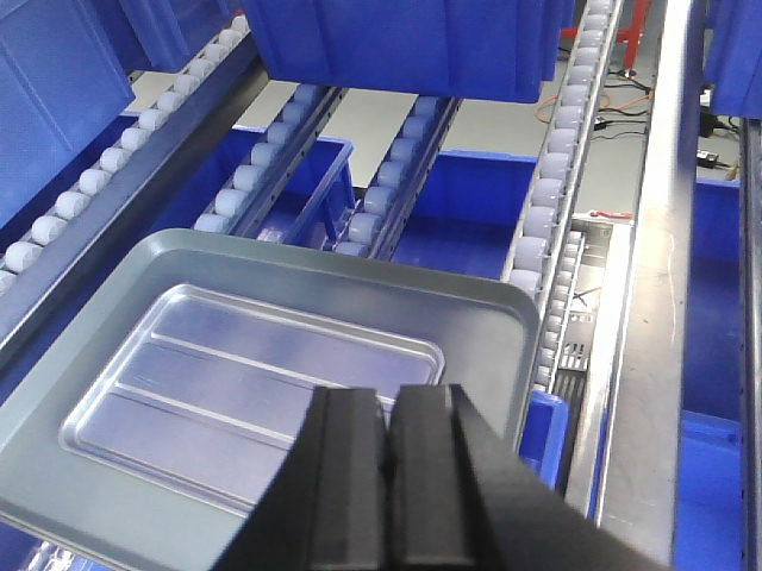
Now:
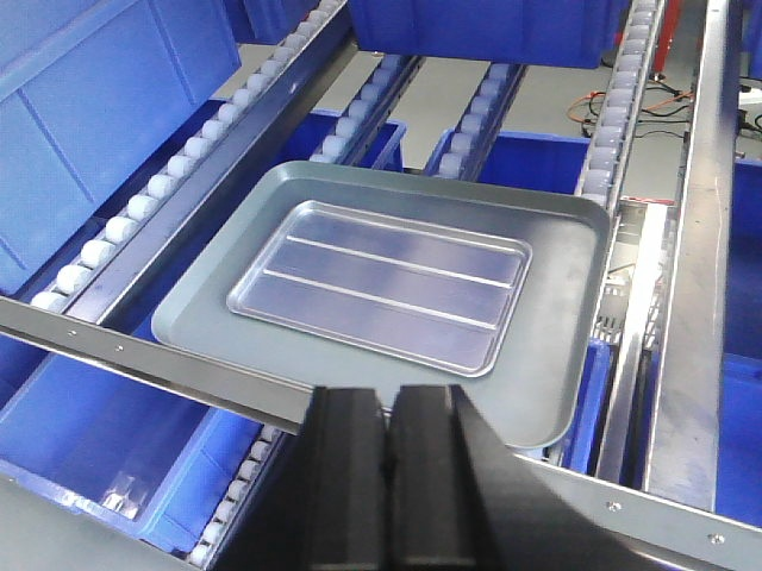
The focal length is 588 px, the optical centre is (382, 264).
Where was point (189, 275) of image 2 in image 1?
[20, 393]
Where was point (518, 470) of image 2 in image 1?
on the gripper
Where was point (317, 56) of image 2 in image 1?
[218, 90]
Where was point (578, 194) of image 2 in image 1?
[506, 272]
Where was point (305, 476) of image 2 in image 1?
on the gripper
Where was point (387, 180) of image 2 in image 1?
[281, 254]
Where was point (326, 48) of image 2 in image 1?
[231, 79]
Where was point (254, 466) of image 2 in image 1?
hidden
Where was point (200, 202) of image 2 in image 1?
[52, 286]
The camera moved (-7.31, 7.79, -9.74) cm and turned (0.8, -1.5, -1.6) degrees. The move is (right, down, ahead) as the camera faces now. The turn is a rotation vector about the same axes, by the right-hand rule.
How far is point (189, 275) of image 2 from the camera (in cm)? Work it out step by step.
Match in image 1: (20, 393)
Lens distortion: small
Without the rotation = (20, 393) rotated by (-0.8, 1.5, 1.6) degrees = (36, 390)
Parallax in x = 36 - 189 = -153 px
Pixels from centre = 36 - 382 = -346 px
Depth = (focal length × move right - pixels from centre × move ahead) / parallax = (588 × (-7.31) - (-346) × (-9.74)) / (-153) = (-4298.28 - 3370.04) / (-153) = -7668.32 / (-153) = 50.1 cm
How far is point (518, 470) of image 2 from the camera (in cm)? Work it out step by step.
Match in image 1: it moves with the camera, so can't triangulate
Depth ≈ 8.3 cm
